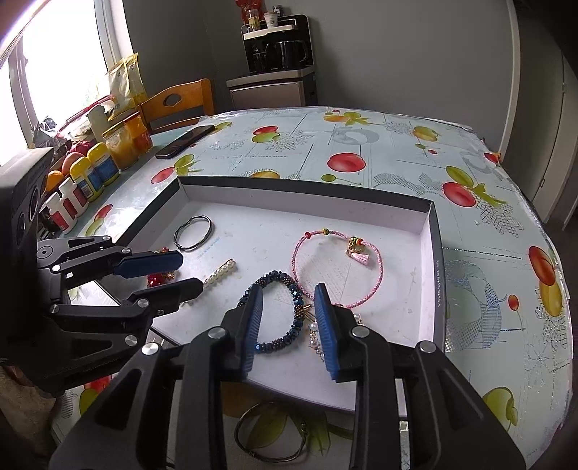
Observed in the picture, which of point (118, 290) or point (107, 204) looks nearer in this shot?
point (118, 290)

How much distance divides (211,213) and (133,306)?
168 millimetres

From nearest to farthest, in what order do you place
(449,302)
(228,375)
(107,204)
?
(228,375)
(449,302)
(107,204)

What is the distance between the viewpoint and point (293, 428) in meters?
0.102

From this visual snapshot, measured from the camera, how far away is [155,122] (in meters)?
0.733

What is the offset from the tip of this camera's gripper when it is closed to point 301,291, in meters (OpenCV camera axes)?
(0.010, 0.005, 0.037)

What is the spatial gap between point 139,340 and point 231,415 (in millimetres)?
80

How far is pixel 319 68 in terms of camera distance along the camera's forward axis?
1.015m

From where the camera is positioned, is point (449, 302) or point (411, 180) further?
point (411, 180)

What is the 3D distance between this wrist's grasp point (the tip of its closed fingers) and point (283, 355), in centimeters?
4.5

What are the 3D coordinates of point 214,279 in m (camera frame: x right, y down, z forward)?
(-0.064, 0.037, 0.187)

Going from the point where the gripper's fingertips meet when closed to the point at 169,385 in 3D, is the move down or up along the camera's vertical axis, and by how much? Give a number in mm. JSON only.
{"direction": "down", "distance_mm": 18}

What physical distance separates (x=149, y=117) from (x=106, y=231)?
69.9 centimetres

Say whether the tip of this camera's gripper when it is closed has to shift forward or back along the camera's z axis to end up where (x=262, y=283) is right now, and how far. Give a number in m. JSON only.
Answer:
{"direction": "forward", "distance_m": 0.043}

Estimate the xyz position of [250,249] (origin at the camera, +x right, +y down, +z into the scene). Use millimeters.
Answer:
(-34, 11, 207)

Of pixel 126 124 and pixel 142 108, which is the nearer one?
pixel 126 124

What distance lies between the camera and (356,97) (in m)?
1.080

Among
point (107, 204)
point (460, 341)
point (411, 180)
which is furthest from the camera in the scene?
point (107, 204)

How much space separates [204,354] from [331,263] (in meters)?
0.137

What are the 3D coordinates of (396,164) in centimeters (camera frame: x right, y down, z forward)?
(15.8, -10.5, 28.1)

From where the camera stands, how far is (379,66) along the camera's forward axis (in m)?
0.889

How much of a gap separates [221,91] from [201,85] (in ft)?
2.822

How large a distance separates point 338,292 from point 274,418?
0.345 feet

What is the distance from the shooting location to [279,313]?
16.0cm

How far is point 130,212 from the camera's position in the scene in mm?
304

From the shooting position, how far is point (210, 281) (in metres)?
0.185

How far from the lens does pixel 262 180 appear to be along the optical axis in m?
0.219
